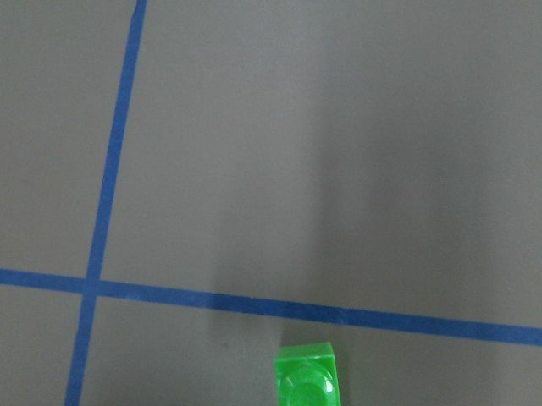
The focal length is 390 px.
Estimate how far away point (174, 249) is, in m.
0.255
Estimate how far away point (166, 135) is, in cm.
26.9
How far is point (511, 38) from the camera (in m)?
0.261
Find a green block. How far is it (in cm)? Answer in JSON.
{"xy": [306, 383], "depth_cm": 18.1}
